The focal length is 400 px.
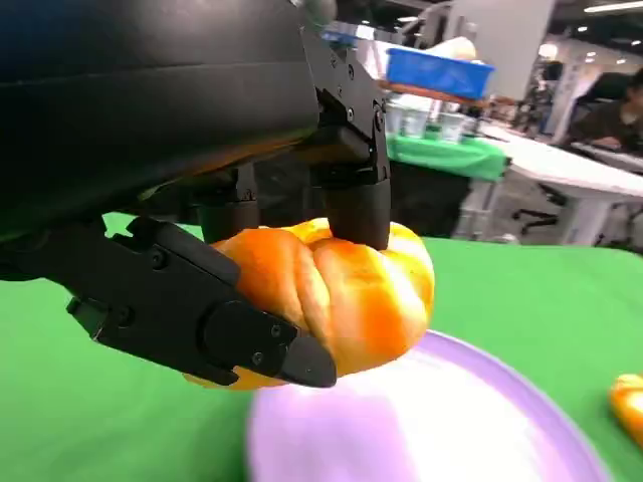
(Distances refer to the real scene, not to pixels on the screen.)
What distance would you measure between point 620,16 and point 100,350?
6049 millimetres

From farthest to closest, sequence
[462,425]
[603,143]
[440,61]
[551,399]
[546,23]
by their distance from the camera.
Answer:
1. [603,143]
2. [546,23]
3. [440,61]
4. [551,399]
5. [462,425]

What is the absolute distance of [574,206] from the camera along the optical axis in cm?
105.9

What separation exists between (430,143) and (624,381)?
2.059 ft

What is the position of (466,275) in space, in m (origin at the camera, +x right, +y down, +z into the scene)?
(0.165, 0.039, 0.467)

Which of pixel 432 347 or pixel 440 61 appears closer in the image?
pixel 432 347

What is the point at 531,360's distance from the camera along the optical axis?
335mm

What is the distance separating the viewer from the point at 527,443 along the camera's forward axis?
0.242 meters

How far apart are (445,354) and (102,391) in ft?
0.760

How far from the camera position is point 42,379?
242 millimetres

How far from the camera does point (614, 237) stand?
9.615ft

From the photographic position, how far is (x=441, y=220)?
0.898 meters

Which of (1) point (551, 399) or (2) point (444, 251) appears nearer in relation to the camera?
(1) point (551, 399)

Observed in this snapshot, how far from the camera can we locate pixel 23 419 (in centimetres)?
21.5

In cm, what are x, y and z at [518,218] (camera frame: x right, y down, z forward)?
(146.5, -18.5, 300.9)

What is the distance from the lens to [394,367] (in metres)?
0.285

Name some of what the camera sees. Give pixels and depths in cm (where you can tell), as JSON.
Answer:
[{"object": "plate", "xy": [452, 423], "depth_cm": 25.2}, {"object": "bread", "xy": [337, 295]}]
